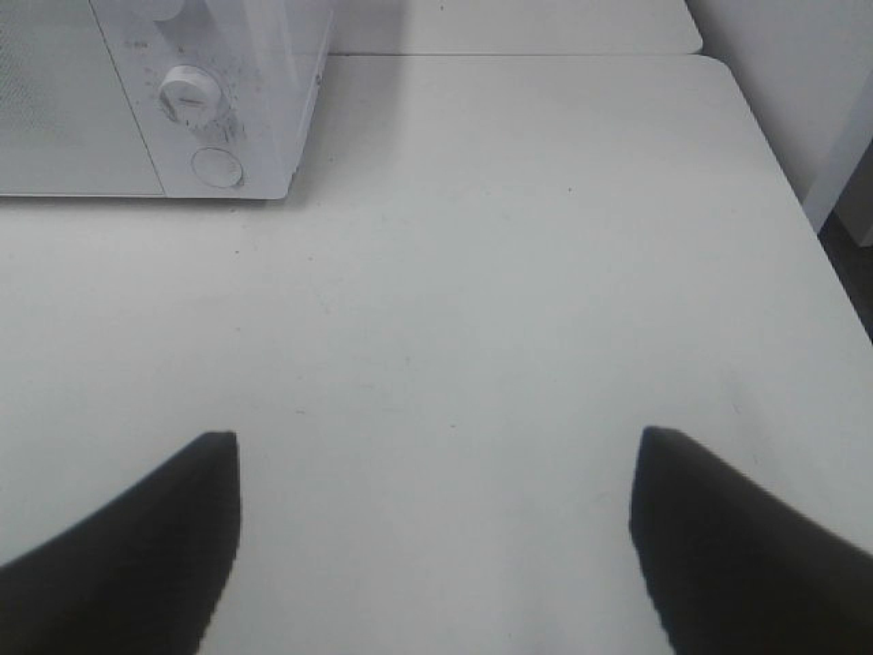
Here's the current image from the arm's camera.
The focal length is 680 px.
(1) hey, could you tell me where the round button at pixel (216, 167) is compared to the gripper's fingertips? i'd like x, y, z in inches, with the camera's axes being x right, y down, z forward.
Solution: (-6.3, -5.0, 14.7)
